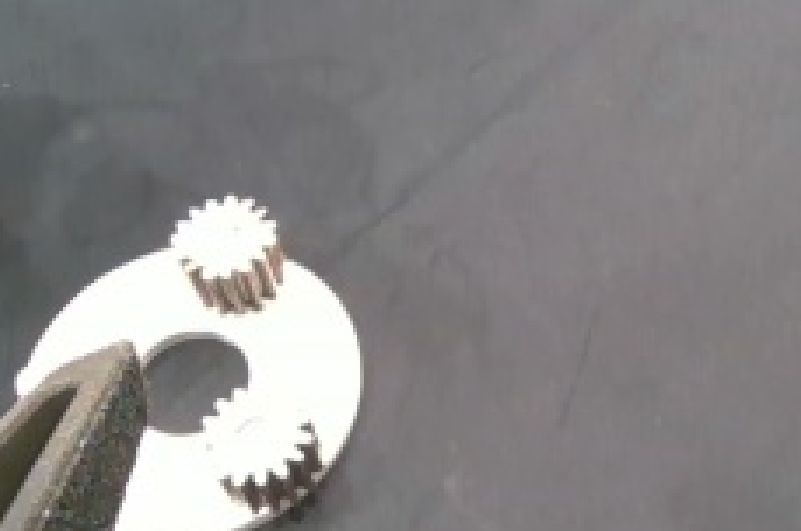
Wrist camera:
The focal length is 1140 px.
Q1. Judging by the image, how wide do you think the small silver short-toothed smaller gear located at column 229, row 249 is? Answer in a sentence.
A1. It's about 0.039 meters across.

